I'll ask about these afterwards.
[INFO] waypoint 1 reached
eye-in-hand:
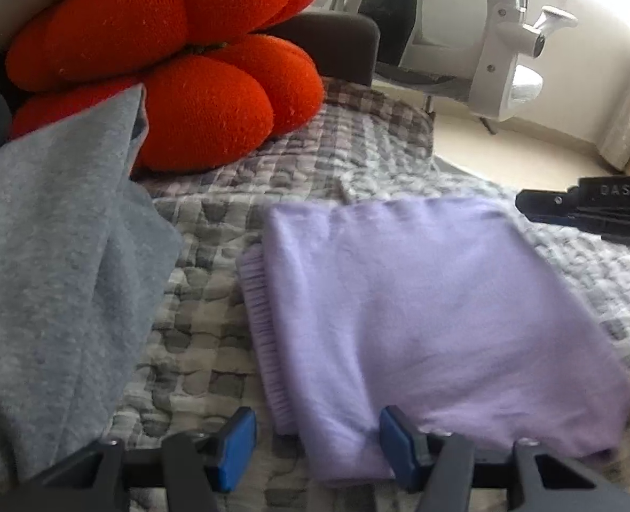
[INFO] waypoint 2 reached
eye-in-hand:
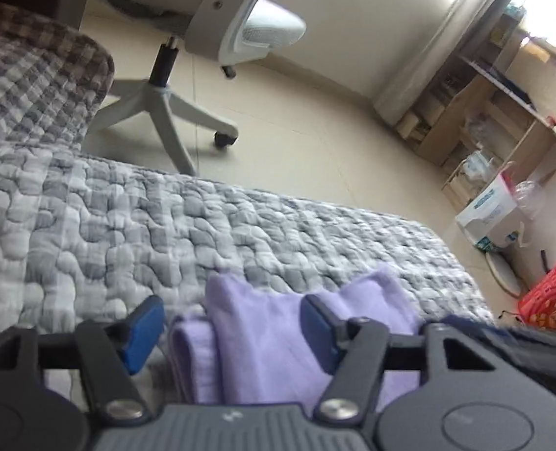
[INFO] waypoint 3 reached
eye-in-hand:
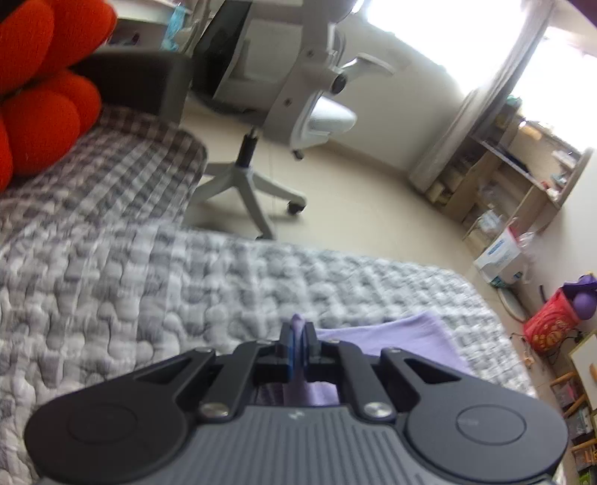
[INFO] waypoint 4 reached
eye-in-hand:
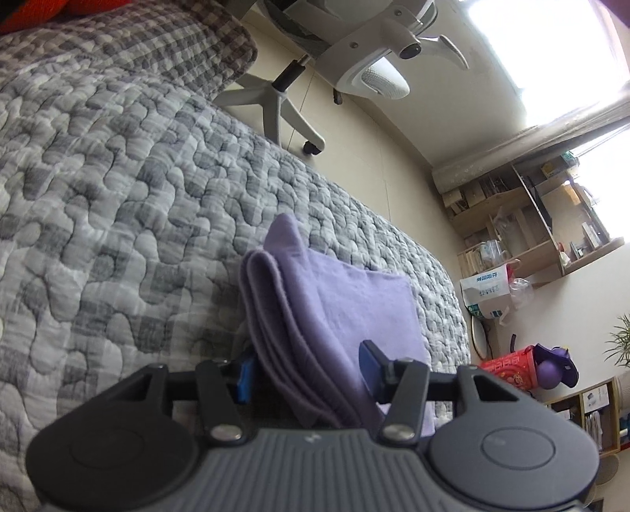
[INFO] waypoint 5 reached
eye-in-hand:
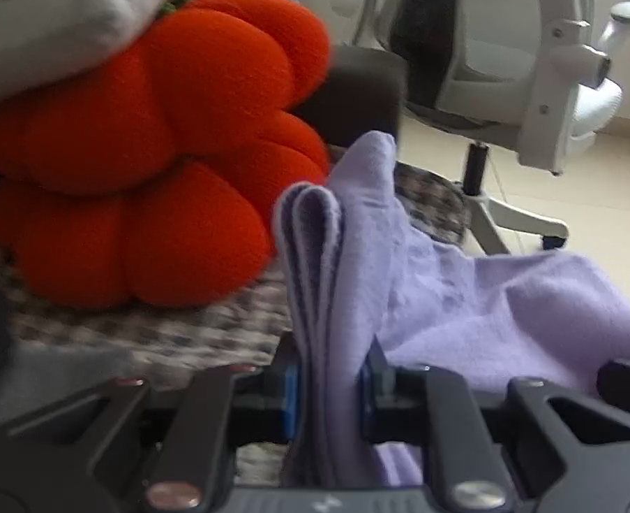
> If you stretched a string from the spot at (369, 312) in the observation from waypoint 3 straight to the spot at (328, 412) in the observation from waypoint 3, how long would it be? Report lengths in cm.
Approx. 20.2 centimeters.
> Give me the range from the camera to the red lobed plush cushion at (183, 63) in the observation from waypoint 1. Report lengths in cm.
Approx. 33.6 centimeters.
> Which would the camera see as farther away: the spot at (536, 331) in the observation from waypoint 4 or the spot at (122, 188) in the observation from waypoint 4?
The spot at (536, 331) in the observation from waypoint 4.
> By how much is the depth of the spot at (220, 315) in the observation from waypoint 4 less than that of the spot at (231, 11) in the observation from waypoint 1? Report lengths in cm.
14.7 centimeters.
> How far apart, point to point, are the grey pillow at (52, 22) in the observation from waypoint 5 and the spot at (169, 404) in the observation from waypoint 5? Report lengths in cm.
Approx. 32.5 centimeters.
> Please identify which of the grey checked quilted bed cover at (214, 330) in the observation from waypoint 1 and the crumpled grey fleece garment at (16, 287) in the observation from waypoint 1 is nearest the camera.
The crumpled grey fleece garment.
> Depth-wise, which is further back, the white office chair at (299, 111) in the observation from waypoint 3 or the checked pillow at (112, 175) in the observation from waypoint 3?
The white office chair.
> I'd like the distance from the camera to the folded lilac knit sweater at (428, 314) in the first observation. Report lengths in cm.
Approx. 19.5 centimeters.
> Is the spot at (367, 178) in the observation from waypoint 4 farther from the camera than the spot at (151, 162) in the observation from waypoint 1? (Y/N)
Y.
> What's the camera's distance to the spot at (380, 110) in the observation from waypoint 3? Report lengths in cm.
Approx. 181.0 centimeters.
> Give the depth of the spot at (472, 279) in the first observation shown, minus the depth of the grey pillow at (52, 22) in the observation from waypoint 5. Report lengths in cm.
-9.1 centimeters.
